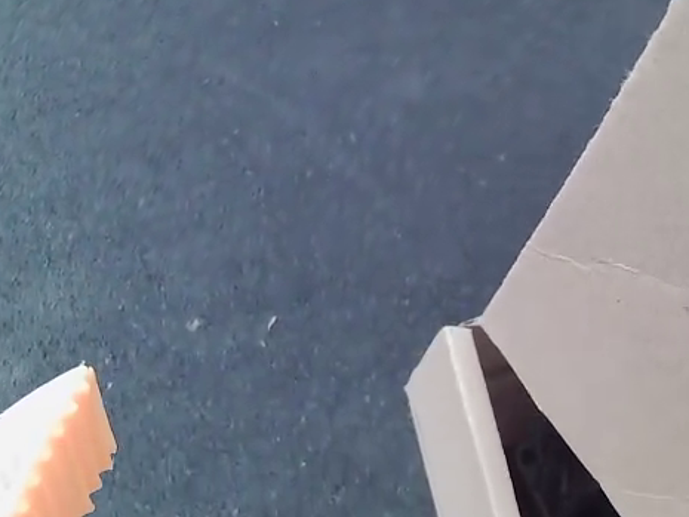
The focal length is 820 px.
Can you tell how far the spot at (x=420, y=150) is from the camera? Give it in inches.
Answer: Around 11.5 inches.
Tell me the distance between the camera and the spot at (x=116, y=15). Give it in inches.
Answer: Somewhere near 11.9 inches.
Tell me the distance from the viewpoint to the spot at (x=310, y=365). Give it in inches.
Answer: Maybe 10.5 inches.
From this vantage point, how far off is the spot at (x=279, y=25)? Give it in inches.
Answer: That's 12.0 inches.
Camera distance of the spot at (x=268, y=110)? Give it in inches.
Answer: Depth: 11.5 inches.
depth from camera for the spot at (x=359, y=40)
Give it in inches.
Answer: Approximately 12.0 inches.
